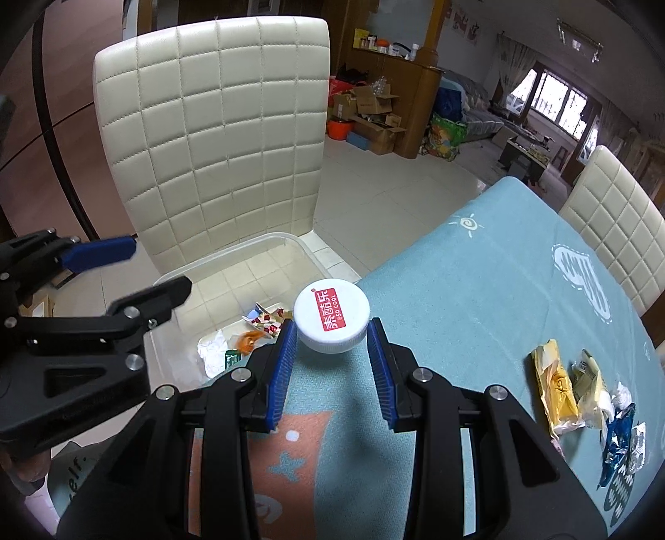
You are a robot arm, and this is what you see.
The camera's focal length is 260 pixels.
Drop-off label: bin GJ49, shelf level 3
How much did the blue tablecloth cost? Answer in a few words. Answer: Can't tell from the photo.
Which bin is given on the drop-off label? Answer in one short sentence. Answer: The label gives bin GJ49.
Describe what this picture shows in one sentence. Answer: A gripper with blue-tipped fingers is at a round white lid with a red label, beside a table with a blue cloth, crumpled wrappers and cream chairs, with a clear plastic bin holding some litter and a living area behind.
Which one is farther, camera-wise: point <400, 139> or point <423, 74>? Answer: point <400, 139>
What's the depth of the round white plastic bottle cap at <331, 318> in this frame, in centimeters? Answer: 12.1
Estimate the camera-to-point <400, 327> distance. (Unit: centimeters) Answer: 17.0
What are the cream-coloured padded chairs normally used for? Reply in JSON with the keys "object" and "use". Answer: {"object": "chair", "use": "sitting on"}
